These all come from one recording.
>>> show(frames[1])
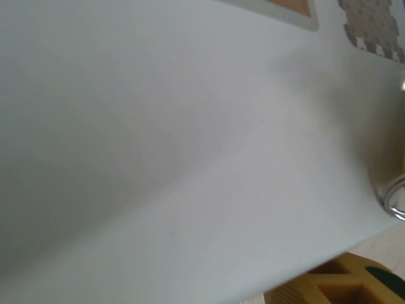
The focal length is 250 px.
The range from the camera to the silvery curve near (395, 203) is two inches.
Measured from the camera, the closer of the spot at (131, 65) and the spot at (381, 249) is the spot at (131, 65).
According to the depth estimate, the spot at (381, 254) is eight inches from the camera.
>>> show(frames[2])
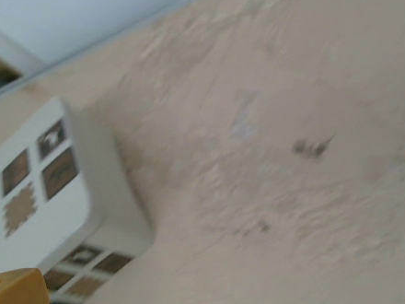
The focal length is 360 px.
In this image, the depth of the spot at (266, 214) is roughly twelve inches.
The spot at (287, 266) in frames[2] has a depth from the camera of ten inches.
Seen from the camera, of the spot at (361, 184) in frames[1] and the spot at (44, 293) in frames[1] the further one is the spot at (361, 184) in frames[1].
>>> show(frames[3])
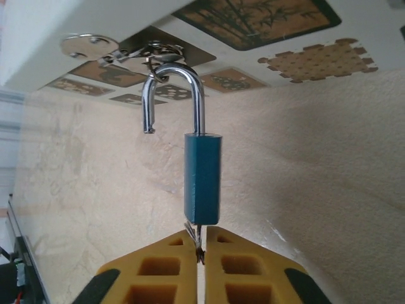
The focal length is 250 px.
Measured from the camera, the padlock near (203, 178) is three inches away.
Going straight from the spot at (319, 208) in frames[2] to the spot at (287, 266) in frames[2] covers two inches.
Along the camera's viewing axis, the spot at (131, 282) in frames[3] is two inches out.
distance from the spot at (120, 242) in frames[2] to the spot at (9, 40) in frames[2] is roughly twenty-three inches
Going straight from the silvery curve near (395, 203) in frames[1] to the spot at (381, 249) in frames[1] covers seven inches.
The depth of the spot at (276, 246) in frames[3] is four inches.
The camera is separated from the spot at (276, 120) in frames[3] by four inches.
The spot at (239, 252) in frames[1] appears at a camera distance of two inches.
